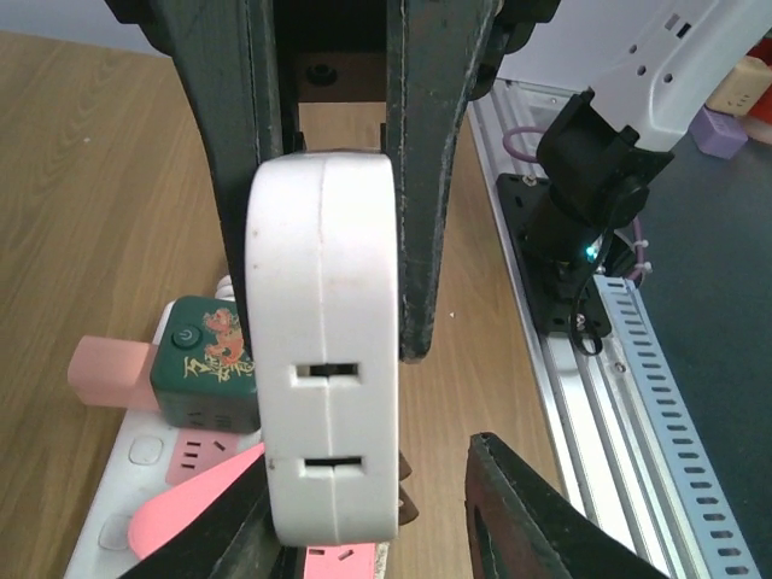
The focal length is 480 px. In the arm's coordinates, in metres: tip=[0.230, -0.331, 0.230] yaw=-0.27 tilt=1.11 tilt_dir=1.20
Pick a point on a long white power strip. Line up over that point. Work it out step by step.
Long white power strip: pixel (140, 458)
Spot straight below the gripper: (320, 571)
Offset right in the image ≈ -0.100 m
Offset up in the image ≈ 0.054 m
Image right, in the arm's axes = (cos(yaw), sin(yaw)) = (cos(-0.27), sin(-0.27)) = (0.964, -0.267)
Image up, in the arm's axes = (-sin(yaw), cos(yaw)) = (0.267, 0.964)
Move = offset right × image right + offset up × image up = -0.100 × (0.964, -0.267) + 0.054 × (0.267, 0.964) = (-0.082, 0.079) m
New position = tip + move = (0.230, -0.331) + (-0.082, 0.079) = (0.148, -0.252) m
Distance to move = √((-0.082)² + 0.079²) = 0.114 m
Lined up to begin with (within 0.02 m)? 0.114 ≥ 0.02, so no
